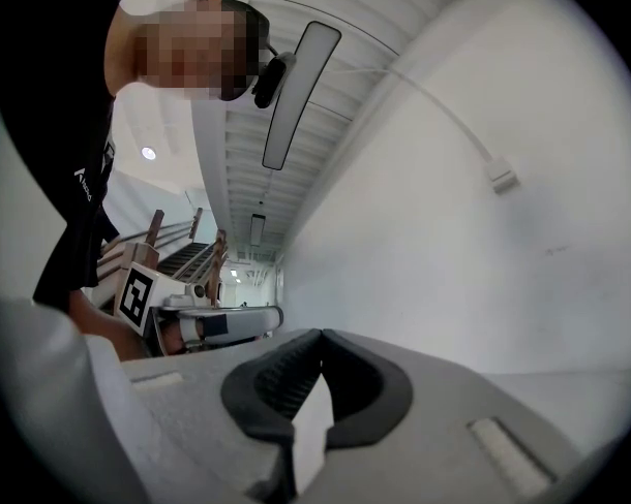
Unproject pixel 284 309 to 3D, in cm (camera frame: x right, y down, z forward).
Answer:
(-53.8, 100.6, 263.0)

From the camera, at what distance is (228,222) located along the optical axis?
247.5 cm

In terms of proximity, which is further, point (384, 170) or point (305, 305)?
point (305, 305)

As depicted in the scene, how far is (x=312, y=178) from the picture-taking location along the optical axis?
6.251 feet

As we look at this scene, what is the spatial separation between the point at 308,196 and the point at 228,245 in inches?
93.83

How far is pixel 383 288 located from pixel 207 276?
254.7cm

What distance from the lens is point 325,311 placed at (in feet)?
4.218

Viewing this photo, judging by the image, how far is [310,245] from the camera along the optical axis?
5.852 feet

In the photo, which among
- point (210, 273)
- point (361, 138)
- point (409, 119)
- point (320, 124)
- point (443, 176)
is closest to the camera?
point (443, 176)

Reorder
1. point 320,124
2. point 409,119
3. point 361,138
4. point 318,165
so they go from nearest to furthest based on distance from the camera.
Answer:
point 409,119
point 361,138
point 320,124
point 318,165

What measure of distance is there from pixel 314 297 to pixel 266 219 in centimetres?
185.4

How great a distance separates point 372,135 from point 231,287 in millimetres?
5676

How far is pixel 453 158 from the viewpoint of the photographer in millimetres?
425

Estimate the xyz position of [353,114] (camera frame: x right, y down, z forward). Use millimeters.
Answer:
(337, -1276, 1136)

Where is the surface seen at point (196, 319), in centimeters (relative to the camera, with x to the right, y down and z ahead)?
(-11.3, 6.4, 12.1)

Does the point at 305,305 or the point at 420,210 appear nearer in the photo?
the point at 420,210

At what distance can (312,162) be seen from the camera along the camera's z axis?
1681 mm

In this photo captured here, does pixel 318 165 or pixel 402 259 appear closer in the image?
pixel 402 259

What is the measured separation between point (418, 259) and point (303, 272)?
148.1 cm

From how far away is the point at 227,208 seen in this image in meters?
2.207

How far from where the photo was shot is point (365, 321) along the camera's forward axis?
0.817 metres

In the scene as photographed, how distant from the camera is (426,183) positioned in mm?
547

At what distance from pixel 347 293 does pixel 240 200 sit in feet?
7.003
